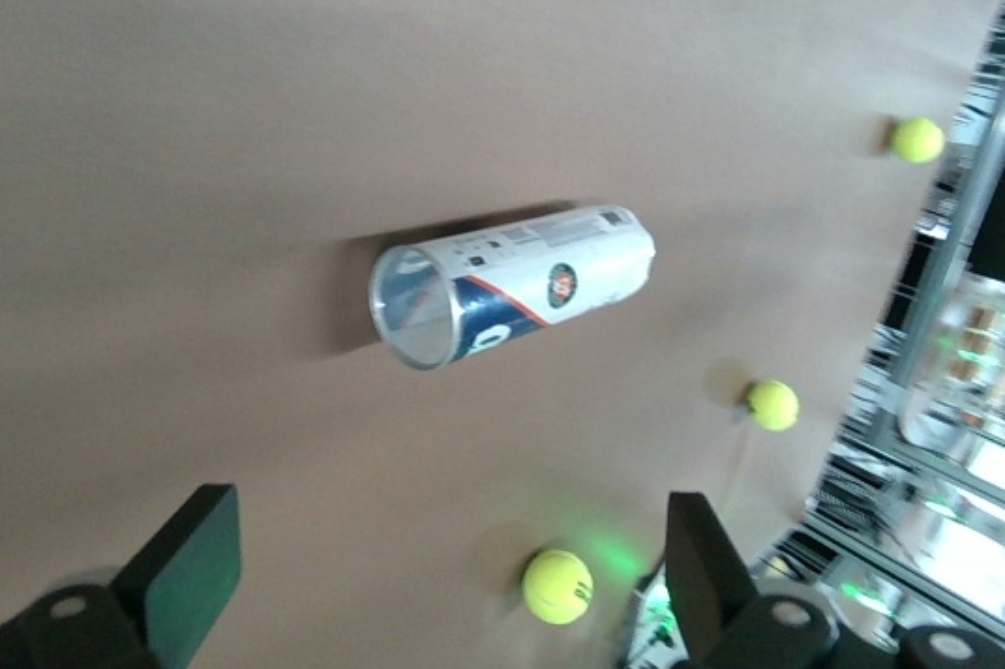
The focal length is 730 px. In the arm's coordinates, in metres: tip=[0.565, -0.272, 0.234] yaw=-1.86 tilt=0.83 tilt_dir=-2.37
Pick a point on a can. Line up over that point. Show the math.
Can: at (449, 297)
Going straight down, the gripper lands at: (104, 237)
Gap right in the picture ≈ 0.146 m
Gap up in the picture ≈ -0.067 m
Picture right, in the arm's axes = (cos(yaw), sin(yaw)) = (cos(-1.86), sin(-1.86)) = (-0.285, -0.958)
Picture up, in the arm's axes = (-sin(yaw), cos(yaw)) = (0.958, -0.285)
Move = gap right * picture right + gap up * picture up = 0.146 * (-0.285, -0.958) + (-0.067) * (0.958, -0.285) = (-0.106, -0.121) m
New position = tip + move = (0.565, -0.272) + (-0.106, -0.121) = (0.459, -0.393) m
Distance to move = sqrt((-0.106)^2 + (-0.121)^2) = 0.161 m
Lined up already (within 0.02 m)? 0.161 >= 0.02, so no
